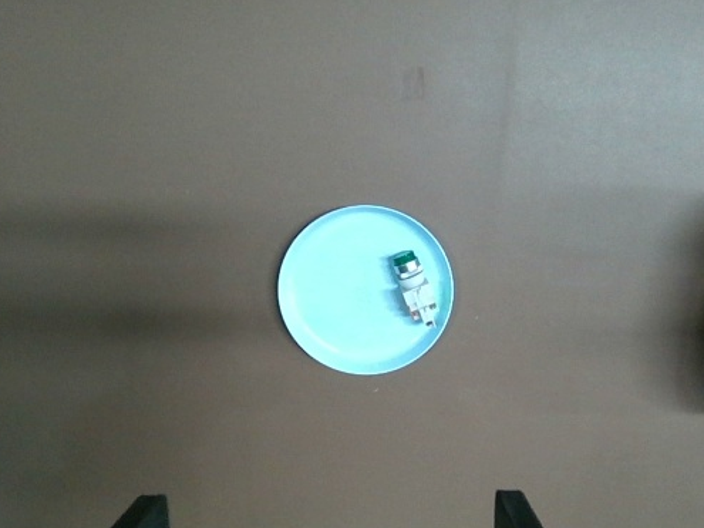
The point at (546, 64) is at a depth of 54.1 centimeters.
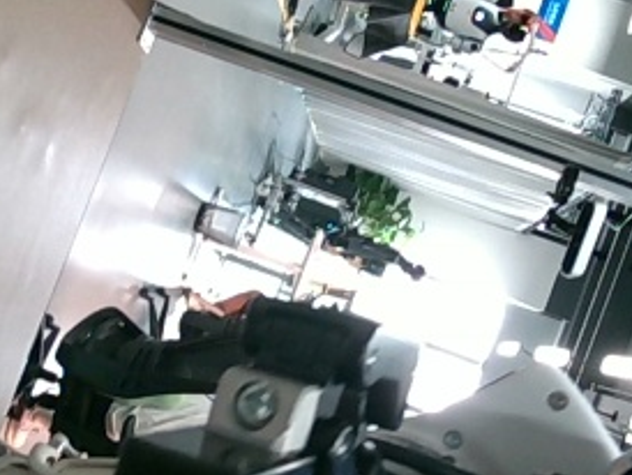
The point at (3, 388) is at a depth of 138.4 centimeters.
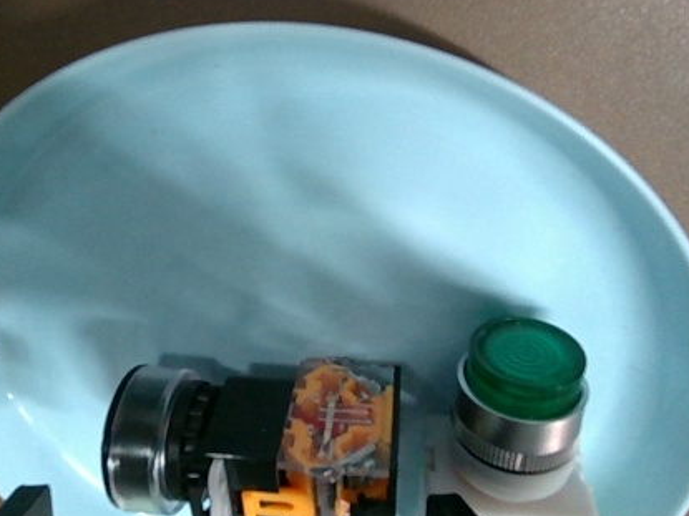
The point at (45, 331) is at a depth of 15.8 centimeters.
